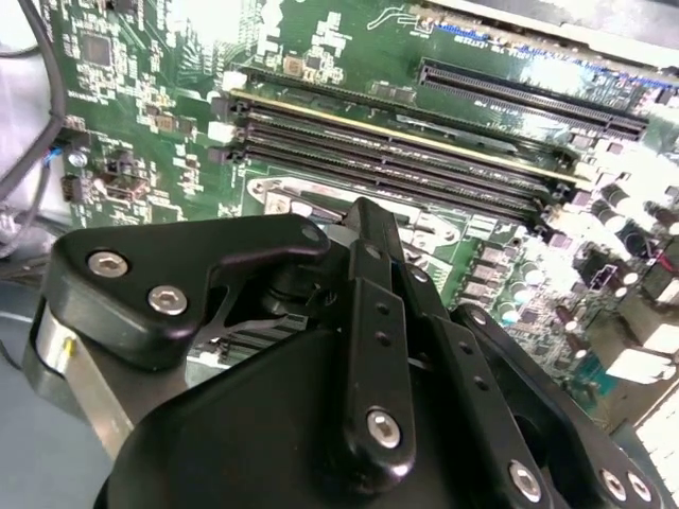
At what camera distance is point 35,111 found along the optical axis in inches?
7.98

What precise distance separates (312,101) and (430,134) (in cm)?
4.5

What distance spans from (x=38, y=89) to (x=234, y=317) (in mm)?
175

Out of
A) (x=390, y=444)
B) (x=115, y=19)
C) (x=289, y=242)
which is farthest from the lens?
(x=115, y=19)

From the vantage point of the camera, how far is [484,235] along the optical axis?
0.659 feet

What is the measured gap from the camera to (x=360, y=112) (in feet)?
0.514

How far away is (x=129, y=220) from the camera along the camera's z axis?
0.217 metres

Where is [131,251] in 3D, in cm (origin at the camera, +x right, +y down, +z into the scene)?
(-3.8, 0.0, 7.7)

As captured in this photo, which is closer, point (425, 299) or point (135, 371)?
point (135, 371)

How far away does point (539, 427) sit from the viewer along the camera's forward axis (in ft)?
0.305

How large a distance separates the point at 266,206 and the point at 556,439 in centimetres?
14.9

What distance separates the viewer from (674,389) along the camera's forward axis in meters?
0.193

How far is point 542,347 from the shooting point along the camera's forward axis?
0.234 m

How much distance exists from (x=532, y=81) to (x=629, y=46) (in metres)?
0.072

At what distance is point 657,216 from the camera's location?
185 mm

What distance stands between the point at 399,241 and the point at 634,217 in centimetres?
12.5

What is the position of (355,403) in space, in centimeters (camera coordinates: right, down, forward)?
(0.3, 2.3, 6.4)

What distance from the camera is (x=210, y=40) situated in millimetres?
167

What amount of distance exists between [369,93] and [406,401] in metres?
0.136

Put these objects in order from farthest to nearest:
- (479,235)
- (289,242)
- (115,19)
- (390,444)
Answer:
(479,235), (115,19), (289,242), (390,444)

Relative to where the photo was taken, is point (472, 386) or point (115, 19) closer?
point (472, 386)

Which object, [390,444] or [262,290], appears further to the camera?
[262,290]

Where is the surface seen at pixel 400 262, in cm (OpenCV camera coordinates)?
(1.9, 0.3, 12.7)
